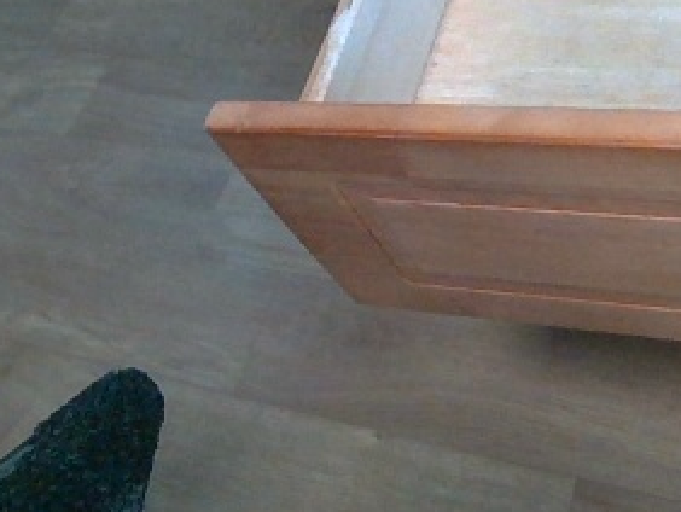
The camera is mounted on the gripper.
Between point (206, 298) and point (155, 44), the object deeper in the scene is point (155, 44).
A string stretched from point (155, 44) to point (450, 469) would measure 59 centimetres.
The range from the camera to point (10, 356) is 89 centimetres.
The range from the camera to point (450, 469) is 67 centimetres.
